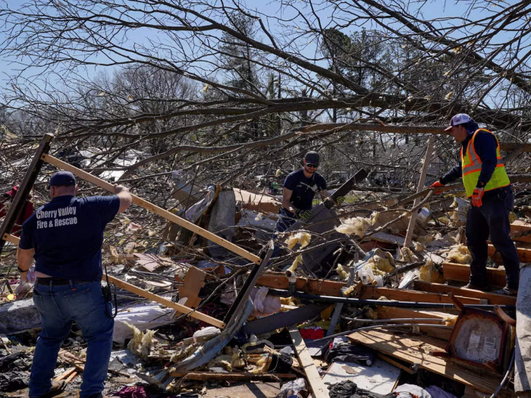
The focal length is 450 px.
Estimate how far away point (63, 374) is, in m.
3.970
